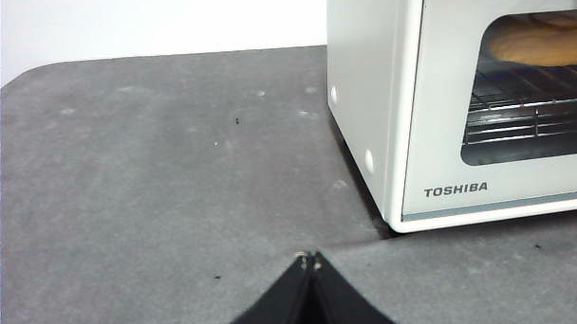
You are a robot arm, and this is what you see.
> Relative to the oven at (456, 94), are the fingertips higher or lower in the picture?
In the picture, the fingertips appear lower than the oven at (456, 94).
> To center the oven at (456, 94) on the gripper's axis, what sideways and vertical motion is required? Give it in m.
You'd move 0.075 meters to the right and 0.034 meters up.
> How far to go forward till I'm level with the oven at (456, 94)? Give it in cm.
About 12.0 centimeters along the axis.
